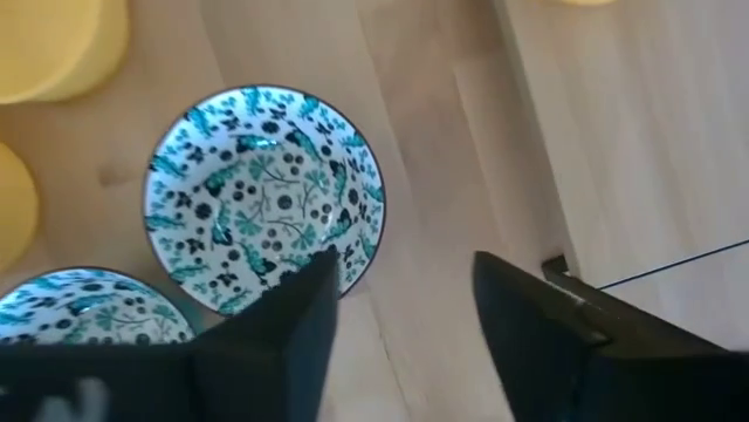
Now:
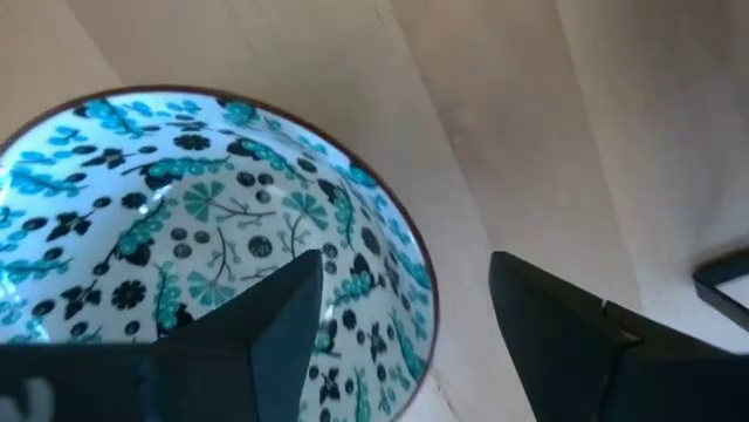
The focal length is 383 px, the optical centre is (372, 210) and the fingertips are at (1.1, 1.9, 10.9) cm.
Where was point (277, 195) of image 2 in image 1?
[303, 170]
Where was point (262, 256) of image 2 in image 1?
[284, 208]
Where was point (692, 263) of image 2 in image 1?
[541, 256]
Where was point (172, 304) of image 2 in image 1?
[223, 227]
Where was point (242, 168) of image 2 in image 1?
[289, 150]
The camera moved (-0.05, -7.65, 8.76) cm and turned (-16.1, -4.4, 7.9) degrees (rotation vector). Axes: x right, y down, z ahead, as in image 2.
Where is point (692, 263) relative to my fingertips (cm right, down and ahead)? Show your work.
Same point in image 1: (541, 256)
Lens distortion: small
Without the rotation = (541, 256) rotated by (16.1, 4.4, -7.9) degrees = (578, 120)
Disparity in y = 120 - 263 = -143 px
Pixels from centre = 120 - 210 = -90 px
Depth = (focal length * move down - pixels from centre * move ahead) / disparity = (383 * (-7.65) - (-90) * 8.76) / (-143) = (-2929.95 - (-788.4)) / (-143) = -2141.55 / (-143) = 15.0 cm
Right of the camera ≈ 12.7 cm
Down from the camera ≈ 2.1 cm
Offset = (right, down, depth) - fingertips = (12.7, 2.1, 15.0) - (1.1, 1.9, 10.9) = (11.6, 0.2, 4.1) cm
Would the fingertips close on that exact spot? no
